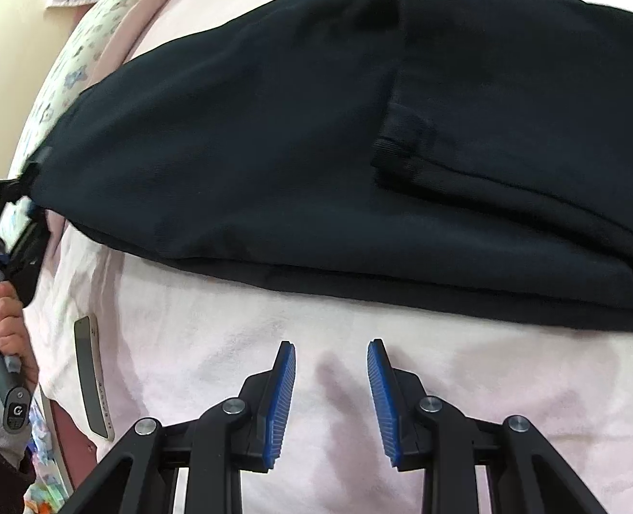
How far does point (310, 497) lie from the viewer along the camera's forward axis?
5.56 inches

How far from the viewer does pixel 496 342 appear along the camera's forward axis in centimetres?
12.0

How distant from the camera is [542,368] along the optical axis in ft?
0.353

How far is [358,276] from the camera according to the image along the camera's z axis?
0.489 feet

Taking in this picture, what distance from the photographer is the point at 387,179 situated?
14.3cm

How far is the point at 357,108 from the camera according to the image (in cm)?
16.0

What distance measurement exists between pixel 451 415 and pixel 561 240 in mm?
107

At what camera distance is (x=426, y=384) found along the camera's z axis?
0.431 feet

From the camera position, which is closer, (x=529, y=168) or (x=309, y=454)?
(x=529, y=168)

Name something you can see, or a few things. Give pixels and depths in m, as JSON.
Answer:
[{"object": "phone-like slab", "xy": [92, 375], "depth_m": 0.239}, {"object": "pale pink bed sheet", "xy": [532, 378], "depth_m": 0.109}]

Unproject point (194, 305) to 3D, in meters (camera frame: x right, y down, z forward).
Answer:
(-0.088, 0.034, 0.199)

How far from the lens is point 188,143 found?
0.621 ft

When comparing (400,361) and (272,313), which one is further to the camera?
(272,313)

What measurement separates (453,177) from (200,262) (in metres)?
0.165

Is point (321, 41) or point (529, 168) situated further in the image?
point (321, 41)

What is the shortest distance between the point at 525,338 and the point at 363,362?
8.5 cm

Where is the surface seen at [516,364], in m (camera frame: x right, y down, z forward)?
(0.097, 0.051, 0.114)

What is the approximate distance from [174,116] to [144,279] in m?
0.138
